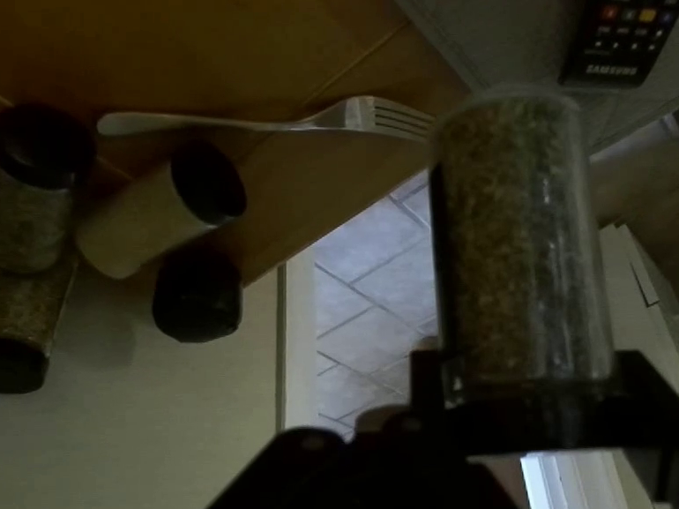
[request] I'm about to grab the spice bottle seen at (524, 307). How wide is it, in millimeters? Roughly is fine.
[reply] roughly 39 mm
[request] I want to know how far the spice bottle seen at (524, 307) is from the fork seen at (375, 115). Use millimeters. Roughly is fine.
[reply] roughly 220 mm
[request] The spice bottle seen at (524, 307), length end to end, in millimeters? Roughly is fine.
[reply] roughly 74 mm
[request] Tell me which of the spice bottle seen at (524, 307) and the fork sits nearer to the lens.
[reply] the spice bottle
